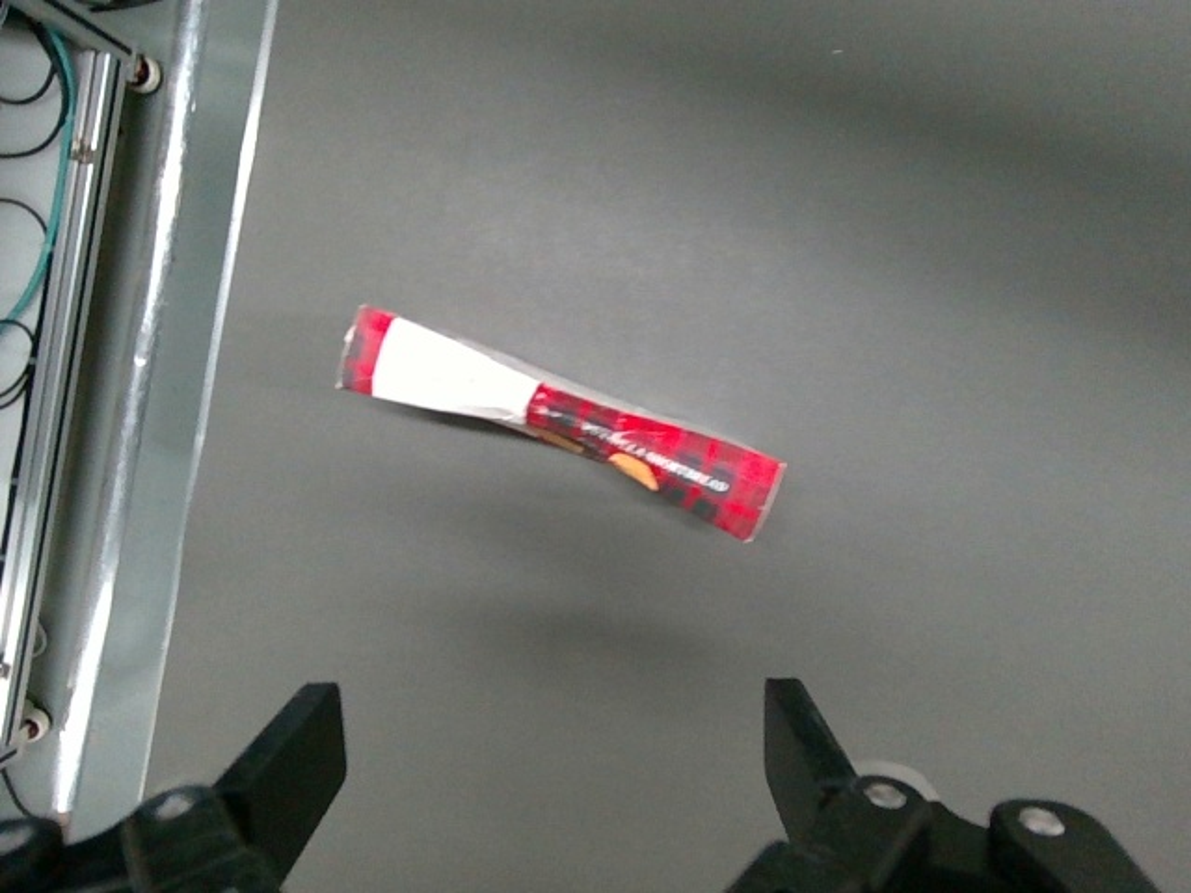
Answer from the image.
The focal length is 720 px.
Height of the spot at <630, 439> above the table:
5.2 cm
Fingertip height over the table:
28.3 cm
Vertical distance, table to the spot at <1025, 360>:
0.0 cm
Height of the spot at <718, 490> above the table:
4.5 cm
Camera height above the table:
43.9 cm
